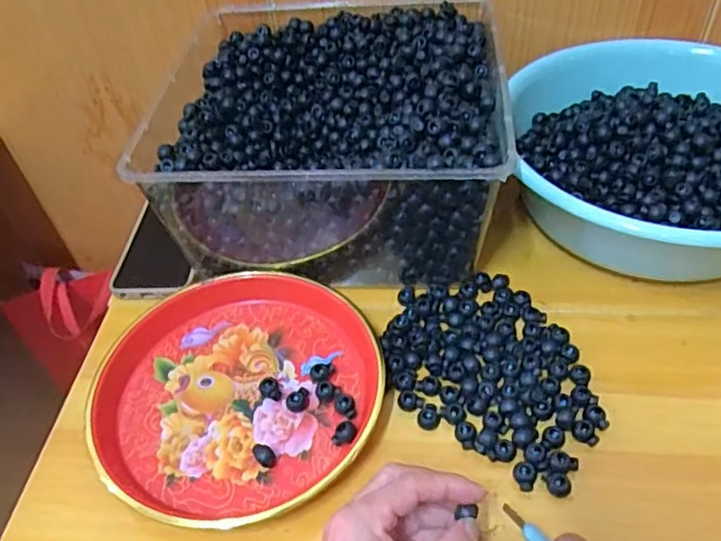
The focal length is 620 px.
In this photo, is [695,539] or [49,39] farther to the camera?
[49,39]

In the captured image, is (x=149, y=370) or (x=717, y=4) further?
(x=717, y=4)

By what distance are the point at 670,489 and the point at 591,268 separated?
0.201m

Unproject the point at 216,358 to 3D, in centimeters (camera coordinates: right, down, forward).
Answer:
(-11.9, 7.2, 50.5)

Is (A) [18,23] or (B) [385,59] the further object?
(A) [18,23]

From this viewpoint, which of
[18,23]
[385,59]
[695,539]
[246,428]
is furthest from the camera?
[18,23]

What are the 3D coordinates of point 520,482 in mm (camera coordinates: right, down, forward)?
(108, 144, 418)

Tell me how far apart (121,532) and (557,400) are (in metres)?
0.317

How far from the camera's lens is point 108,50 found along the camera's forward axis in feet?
2.183

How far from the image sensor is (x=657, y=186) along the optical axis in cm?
50.7

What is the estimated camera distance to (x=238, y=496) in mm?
424

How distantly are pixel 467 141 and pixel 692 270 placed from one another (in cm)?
22.4

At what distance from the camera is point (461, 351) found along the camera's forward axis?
1.590 feet

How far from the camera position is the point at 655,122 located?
1.729 ft

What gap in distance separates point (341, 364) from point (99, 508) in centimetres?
19.9

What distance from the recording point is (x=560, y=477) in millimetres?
414

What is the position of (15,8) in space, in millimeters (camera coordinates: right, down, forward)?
(-355, -269, 635)

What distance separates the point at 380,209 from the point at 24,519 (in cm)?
33.1

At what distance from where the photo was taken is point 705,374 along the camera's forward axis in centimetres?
46.5

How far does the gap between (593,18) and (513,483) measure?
0.441 metres

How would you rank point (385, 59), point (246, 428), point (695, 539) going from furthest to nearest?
point (385, 59)
point (246, 428)
point (695, 539)

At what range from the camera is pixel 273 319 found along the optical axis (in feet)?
1.735

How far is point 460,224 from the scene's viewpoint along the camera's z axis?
1.568 feet
